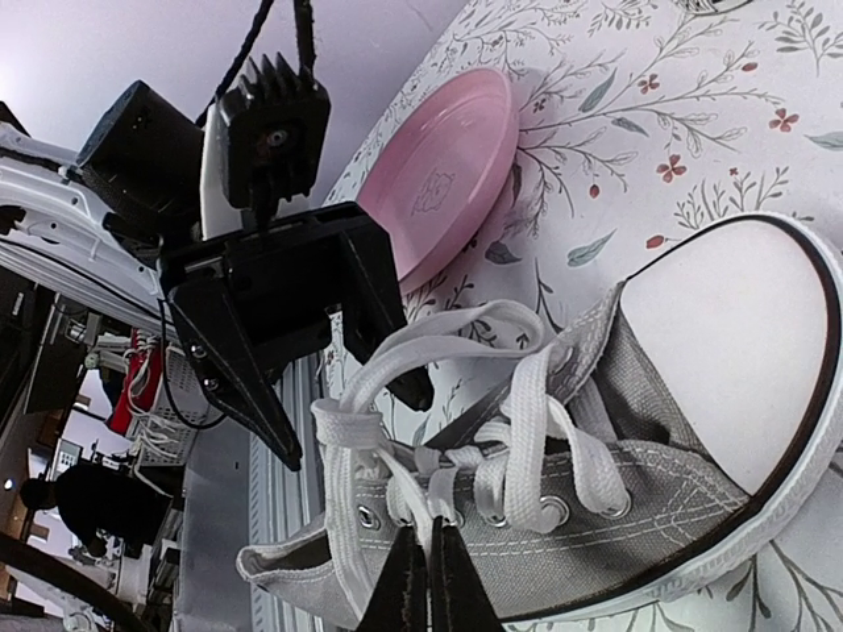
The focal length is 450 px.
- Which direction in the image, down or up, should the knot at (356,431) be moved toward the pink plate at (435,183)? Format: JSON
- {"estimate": "up"}
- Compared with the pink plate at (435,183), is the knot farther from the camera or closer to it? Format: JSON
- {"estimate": "closer"}
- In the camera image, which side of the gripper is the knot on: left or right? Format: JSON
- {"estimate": "left"}
